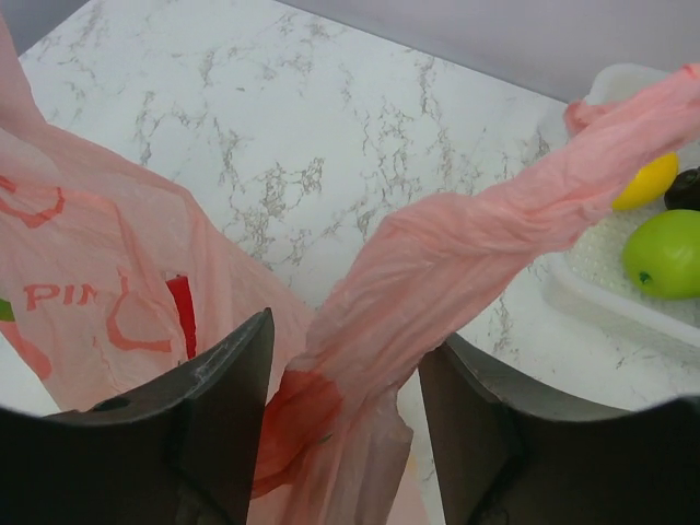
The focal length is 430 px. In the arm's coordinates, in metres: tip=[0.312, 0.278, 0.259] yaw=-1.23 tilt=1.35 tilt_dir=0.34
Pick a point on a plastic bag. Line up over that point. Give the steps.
Plastic bag: at (441, 257)
Spot straight below the gripper: (342, 323)
Error right in the image ≈ 0.026 m
Error up in the image ≈ 0.000 m
Image right, in the arm's axes = (cos(yaw), sin(yaw)) = (cos(-1.23), sin(-1.23)) = (0.334, -0.942)
Image up, in the arm's axes = (-sin(yaw), cos(yaw)) = (0.942, 0.334)
Move = error right × image right + error up × image up = 0.026 × (0.334, -0.942) + 0.000 × (0.942, 0.334) = (0.009, -0.024) m
Goal = tip + move = (0.312, 0.278) + (0.009, -0.024) = (0.321, 0.254) m
Length of the move = √(0.009² + (-0.024)²) = 0.026 m
Already lined up (within 0.02 m)? 0.026 ≥ 0.02, so no
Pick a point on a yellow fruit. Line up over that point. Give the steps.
Yellow fruit: at (654, 177)
Spot straight below the gripper: (342, 323)
Error right in the image ≈ 0.292 m
Error up in the image ≈ 0.203 m
Image right, in the arm's axes = (cos(yaw), sin(yaw)) = (cos(-1.23), sin(-1.23)) = (0.334, -0.942)
Image up, in the arm's axes = (-sin(yaw), cos(yaw)) = (0.942, 0.334)
Move = error right × image right + error up × image up = 0.292 × (0.334, -0.942) + 0.203 × (0.942, 0.334) = (0.289, -0.207) m
Goal = tip + move = (0.312, 0.278) + (0.289, -0.207) = (0.601, 0.071) m
Length of the move = √(0.289² + (-0.207)²) = 0.355 m
Already lined up (within 0.02 m)? 0.355 ≥ 0.02, so no
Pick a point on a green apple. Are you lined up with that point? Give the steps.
Green apple: at (662, 251)
Spot straight below the gripper: (342, 323)
Error right in the image ≈ 0.274 m
Error up in the image ≈ 0.127 m
Image right, in the arm's axes = (cos(yaw), sin(yaw)) = (cos(-1.23), sin(-1.23)) = (0.334, -0.942)
Image up, in the arm's axes = (-sin(yaw), cos(yaw)) = (0.942, 0.334)
Move = error right × image right + error up × image up = 0.274 × (0.334, -0.942) + 0.127 × (0.942, 0.334) = (0.211, -0.216) m
Goal = tip + move = (0.312, 0.278) + (0.211, -0.216) = (0.523, 0.062) m
Length of the move = √(0.211² + (-0.216)²) = 0.302 m
Lined up (within 0.02 m)? 0.302 ≥ 0.02, so no
